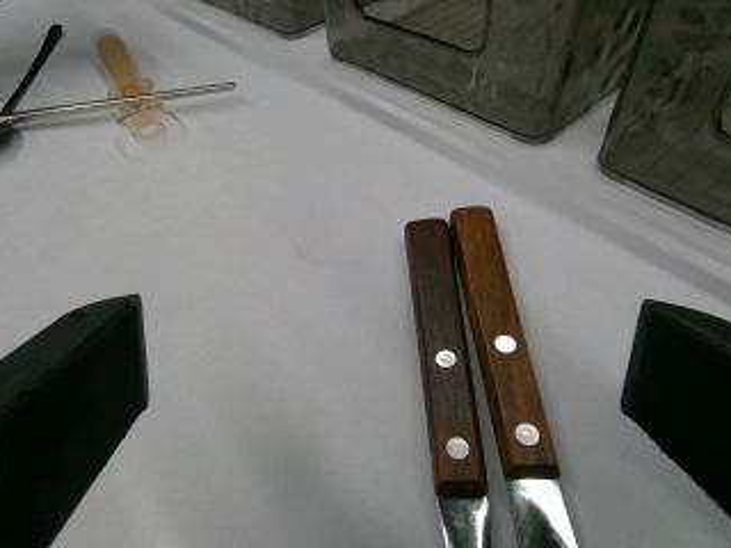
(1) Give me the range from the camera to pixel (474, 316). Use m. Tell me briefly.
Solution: Pixel (474, 316) sits 0.155 m from the camera.
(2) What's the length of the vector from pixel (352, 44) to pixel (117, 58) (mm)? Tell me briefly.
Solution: The straight-line distance between pixel (352, 44) and pixel (117, 58) is 154 mm.
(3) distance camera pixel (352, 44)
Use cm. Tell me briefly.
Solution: Seen from the camera, pixel (352, 44) lies at a depth of 27.2 cm.
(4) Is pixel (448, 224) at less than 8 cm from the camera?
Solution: Nope
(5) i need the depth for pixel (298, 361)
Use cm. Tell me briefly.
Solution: In camera coordinates, pixel (298, 361) has a depth of 15.9 cm.
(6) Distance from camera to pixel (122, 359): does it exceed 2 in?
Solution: Yep
